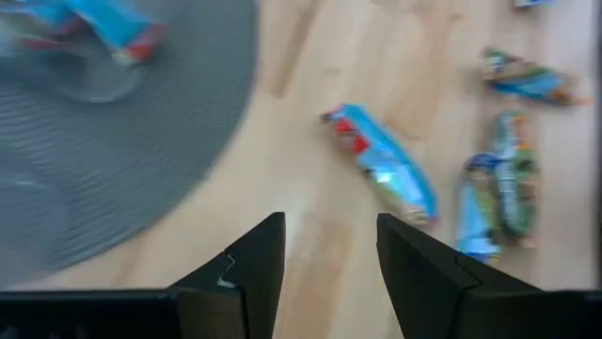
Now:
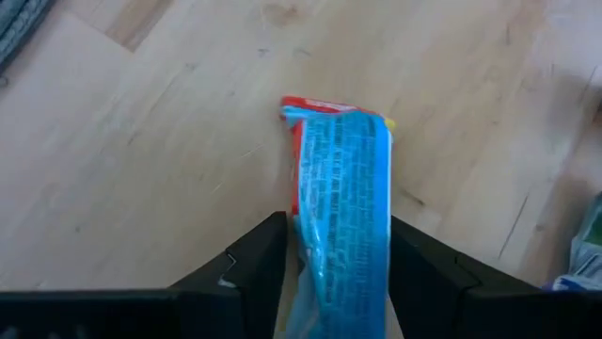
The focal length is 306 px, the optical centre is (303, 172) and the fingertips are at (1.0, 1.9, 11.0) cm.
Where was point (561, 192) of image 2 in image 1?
[479, 125]
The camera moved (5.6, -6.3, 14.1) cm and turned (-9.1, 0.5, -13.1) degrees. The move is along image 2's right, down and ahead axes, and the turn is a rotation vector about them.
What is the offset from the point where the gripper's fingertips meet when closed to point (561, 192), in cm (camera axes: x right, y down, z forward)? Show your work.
Match in image 1: (479, 125)
Lens distortion: small
Corrected for the turn = (479, 125) rotated by (9.1, -0.5, 13.1) degrees = (492, 117)
Parallax in y = 117 - 192 = -75 px
Pixels from centre = 117 - 172 = -55 px
Depth = (focal length * move down - pixels from centre * move ahead) / parallax = (306 * (-6.3) - (-55) * 14.1) / (-75) = (-1927.8 - (-775.5)) / (-75) = -1152.3 / (-75) = 15.4 cm
Right of the camera ≈ 13.2 cm
Down from the camera ≈ 1.0 cm
From the fingertips = (right, down, depth) - fingertips = (13.2, 1.0, 15.4) - (1.0, 1.9, 11.0) = (12.2, -0.9, 4.4) cm
Between the fingers? no
